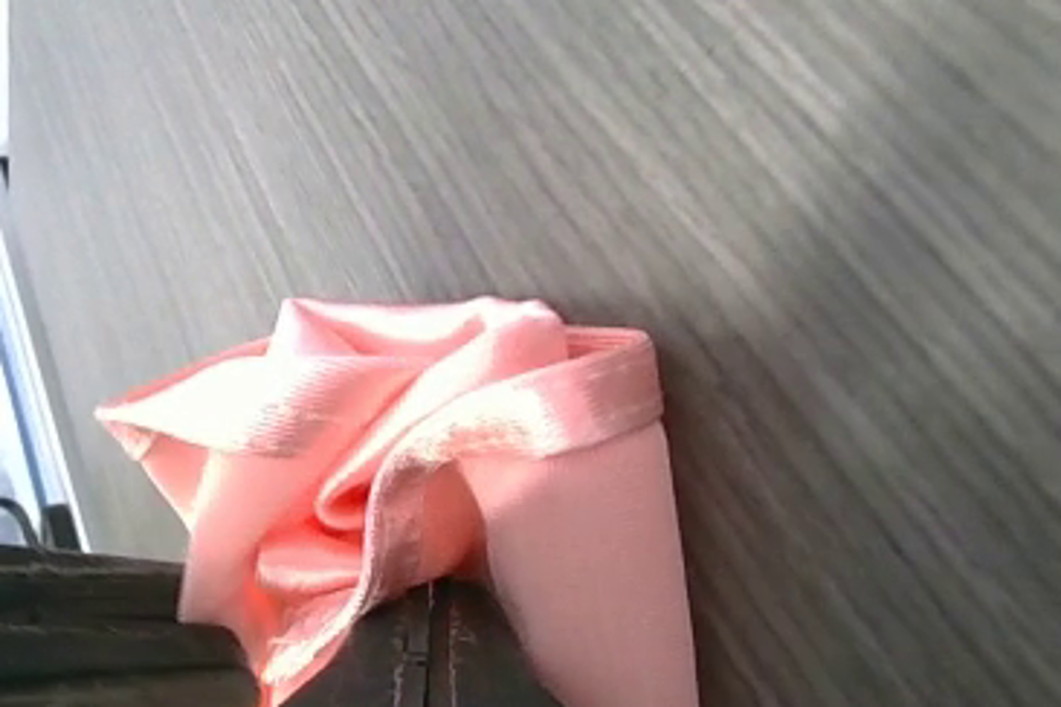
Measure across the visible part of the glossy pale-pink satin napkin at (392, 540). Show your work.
Physical size ≈ 5.7 cm
Opposite edges: (188, 543), (675, 536)
Size in pixels = sqrt((675 - 188)^2 + (543 - 536)^2) = 487 px
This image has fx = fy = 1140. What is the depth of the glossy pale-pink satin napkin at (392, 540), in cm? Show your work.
Distance = focal length * physical size / size in pixels = 1140 * 5.7 / 487 = 13.3 cm
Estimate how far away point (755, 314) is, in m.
0.11
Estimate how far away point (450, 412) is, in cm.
11.7
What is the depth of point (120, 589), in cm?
13.1
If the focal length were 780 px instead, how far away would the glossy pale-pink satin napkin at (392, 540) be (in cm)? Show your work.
Distance = focal length * physical size / size in pixels = 780 * 5.7 / 487 = 9.1 cm
